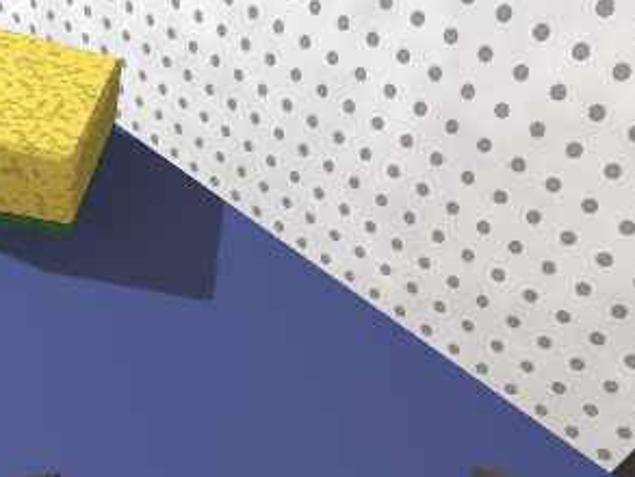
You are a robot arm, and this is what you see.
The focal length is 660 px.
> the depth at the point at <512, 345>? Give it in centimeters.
It's 59.9 centimeters away.
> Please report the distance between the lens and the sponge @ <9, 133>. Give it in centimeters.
Depth: 22.0 centimeters.
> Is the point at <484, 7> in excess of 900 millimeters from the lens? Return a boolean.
false
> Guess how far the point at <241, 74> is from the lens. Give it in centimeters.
It's 67.4 centimeters away.
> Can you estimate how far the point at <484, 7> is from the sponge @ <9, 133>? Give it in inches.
approx 15.7 inches
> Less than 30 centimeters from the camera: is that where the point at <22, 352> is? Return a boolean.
true
